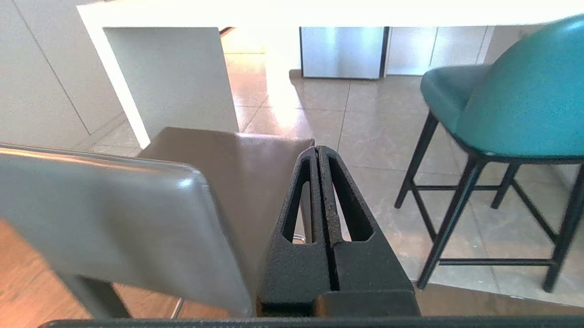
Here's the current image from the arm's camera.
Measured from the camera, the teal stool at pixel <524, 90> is 53 cm away.
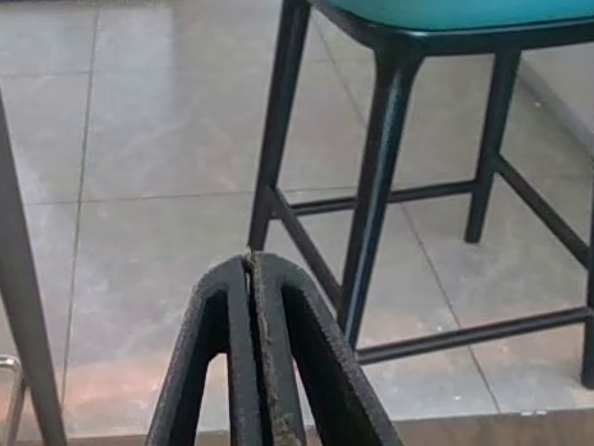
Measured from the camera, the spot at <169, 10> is 241 cm away.
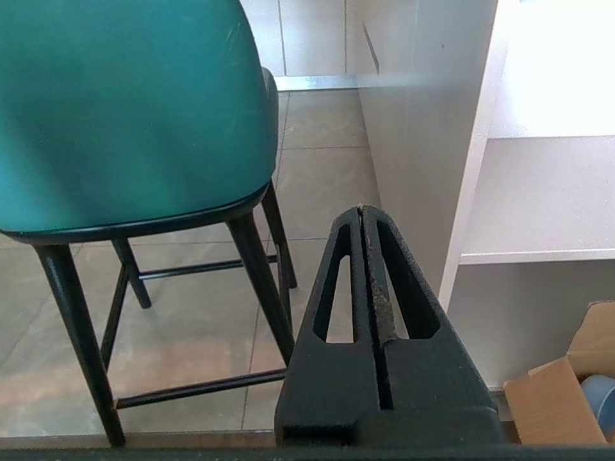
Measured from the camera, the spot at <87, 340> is 69 cm away.
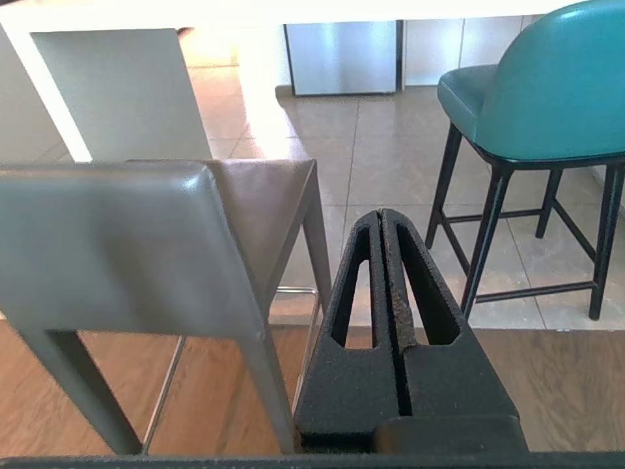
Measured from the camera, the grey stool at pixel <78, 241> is 49 cm away.
